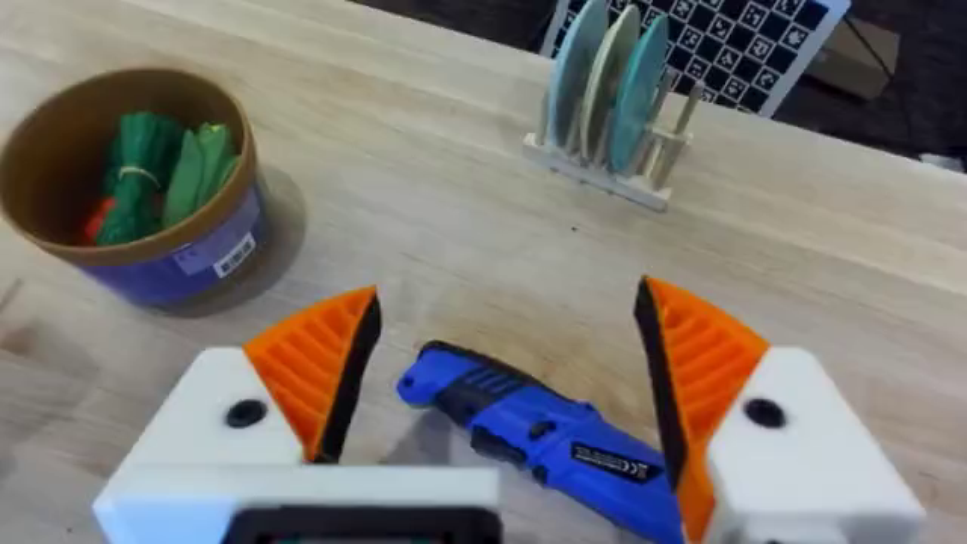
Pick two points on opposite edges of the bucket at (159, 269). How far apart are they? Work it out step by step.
True size ≈ 15.1 cm
Edges: (113, 73), (145, 304)
Size in pixels = √((145 - 113)² + (304 - 73)²) = 233 px
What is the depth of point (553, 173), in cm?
46.5
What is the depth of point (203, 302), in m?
0.38
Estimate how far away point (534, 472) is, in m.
0.32
